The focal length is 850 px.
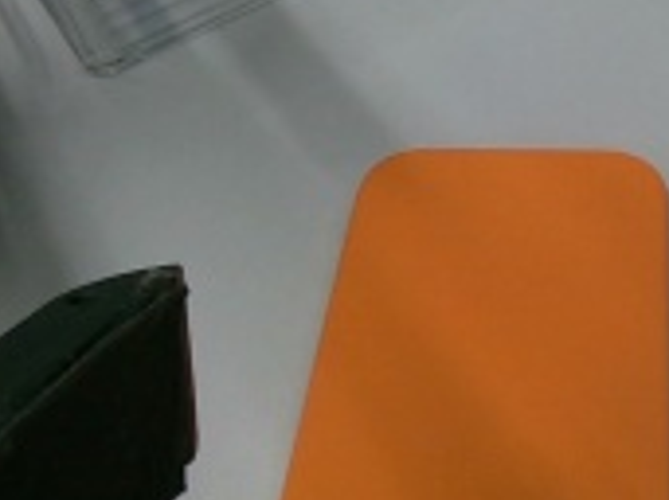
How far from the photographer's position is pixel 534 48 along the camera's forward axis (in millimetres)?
241

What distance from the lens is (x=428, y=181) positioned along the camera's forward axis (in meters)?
0.21

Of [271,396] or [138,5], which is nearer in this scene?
[271,396]

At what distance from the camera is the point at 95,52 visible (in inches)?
11.09

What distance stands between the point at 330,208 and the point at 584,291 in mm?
74

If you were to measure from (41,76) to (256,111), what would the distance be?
2.98 inches

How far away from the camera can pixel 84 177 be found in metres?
0.25

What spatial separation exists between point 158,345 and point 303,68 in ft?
0.64

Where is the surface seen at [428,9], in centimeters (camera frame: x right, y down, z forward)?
(2.9, -7.5, 26.2)

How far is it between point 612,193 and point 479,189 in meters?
0.03

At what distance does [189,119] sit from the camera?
0.26 metres

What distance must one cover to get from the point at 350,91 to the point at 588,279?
0.328ft

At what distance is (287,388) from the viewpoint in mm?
198

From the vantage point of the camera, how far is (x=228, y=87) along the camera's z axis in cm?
26.2

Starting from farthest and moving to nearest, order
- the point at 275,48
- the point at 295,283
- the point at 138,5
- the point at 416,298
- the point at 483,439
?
the point at 138,5, the point at 275,48, the point at 295,283, the point at 416,298, the point at 483,439

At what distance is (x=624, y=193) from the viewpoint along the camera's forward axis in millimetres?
190

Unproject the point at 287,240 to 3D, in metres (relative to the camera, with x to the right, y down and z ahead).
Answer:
(-0.011, -0.003, 0.223)

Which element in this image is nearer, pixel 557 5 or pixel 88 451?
pixel 88 451

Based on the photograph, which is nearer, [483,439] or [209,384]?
[483,439]

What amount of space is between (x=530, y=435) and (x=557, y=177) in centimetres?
6.6

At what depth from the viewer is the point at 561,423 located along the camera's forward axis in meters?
0.16

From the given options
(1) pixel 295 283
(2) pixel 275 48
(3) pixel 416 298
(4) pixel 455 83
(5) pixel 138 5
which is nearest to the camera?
(3) pixel 416 298

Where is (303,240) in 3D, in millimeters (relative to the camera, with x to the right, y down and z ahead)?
(-7, -3, 222)
